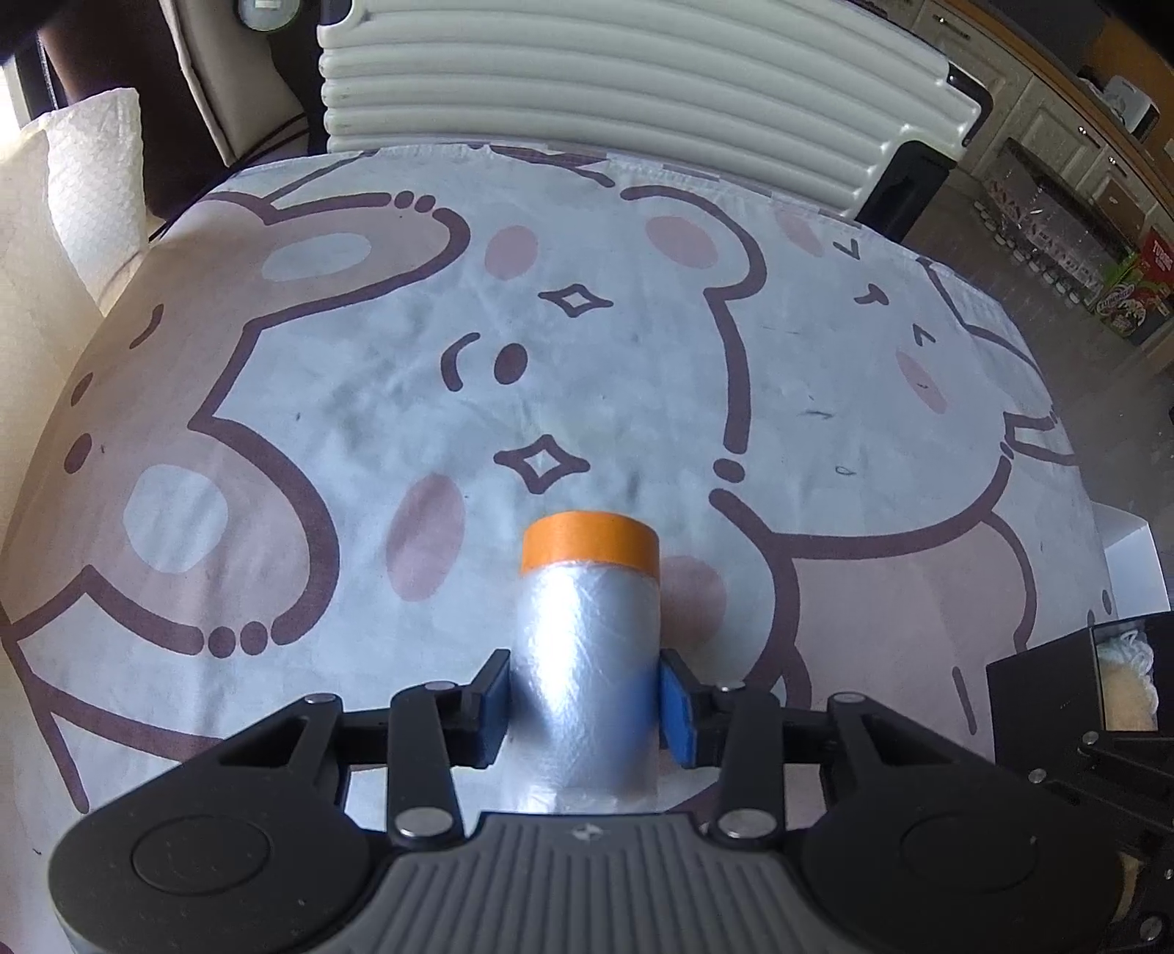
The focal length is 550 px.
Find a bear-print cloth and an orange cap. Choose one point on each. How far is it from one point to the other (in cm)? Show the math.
Bear-print cloth: pixel (299, 455), depth ≈ 20.7 cm
Orange cap: pixel (577, 534), depth ≈ 14.7 cm
Offset in the image plane ≈ 12.3 cm
Depth offset = 20.7 - 14.7 = 6.0 cm
Total distance = sqrt(offset in the image plane^2 + depth offset^2) = sqrt(12.3^2 + 6.0^2) = 13.7 cm
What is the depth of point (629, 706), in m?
0.130
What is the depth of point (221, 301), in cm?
23.6
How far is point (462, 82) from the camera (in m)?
0.263
